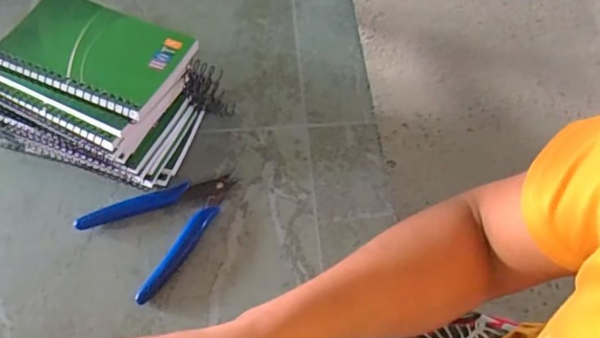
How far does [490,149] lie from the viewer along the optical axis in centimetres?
161.1

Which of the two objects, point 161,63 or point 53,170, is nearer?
point 161,63

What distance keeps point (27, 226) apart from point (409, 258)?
0.29 m

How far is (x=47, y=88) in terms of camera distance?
35.5 centimetres

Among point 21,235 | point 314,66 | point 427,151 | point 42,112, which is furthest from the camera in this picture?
point 427,151

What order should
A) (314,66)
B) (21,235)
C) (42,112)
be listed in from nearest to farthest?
(42,112) < (21,235) < (314,66)

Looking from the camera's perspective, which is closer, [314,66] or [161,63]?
[161,63]

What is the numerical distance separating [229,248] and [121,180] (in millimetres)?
105

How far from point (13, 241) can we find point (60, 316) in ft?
0.25

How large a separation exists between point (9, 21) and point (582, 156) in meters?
0.54

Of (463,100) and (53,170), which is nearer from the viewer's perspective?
(53,170)

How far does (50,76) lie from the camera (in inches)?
13.96

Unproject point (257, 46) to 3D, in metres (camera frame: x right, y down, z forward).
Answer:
(-0.043, -0.123, 0.511)

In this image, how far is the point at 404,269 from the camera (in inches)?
12.85

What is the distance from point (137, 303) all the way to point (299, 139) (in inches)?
7.45

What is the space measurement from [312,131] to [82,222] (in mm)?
205

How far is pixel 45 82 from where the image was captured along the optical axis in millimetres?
357

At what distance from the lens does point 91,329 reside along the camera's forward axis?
0.36 meters

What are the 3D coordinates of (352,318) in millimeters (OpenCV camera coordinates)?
(31, 88, 301)

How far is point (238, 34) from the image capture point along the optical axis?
52.1 centimetres

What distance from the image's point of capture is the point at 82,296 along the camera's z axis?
14.64 inches

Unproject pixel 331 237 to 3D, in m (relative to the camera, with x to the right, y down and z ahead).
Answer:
(0.025, 0.054, 0.405)

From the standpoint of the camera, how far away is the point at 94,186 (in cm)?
41.5
